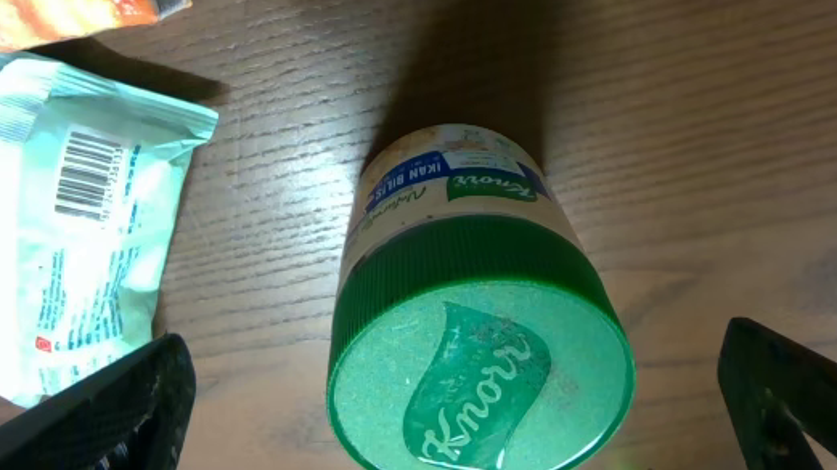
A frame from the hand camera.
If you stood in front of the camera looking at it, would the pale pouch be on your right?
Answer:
yes
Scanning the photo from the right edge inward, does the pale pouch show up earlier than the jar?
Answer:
no
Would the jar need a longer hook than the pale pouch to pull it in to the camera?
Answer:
no
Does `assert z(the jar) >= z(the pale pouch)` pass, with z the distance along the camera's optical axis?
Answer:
no
